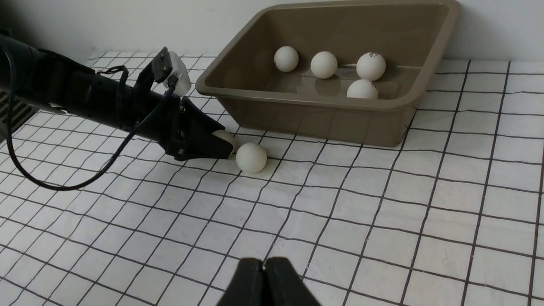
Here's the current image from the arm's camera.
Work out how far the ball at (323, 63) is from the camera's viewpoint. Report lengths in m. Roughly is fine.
About 0.67 meters from the camera.

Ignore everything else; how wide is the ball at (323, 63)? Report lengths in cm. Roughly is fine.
Best guess: 4 centimeters.

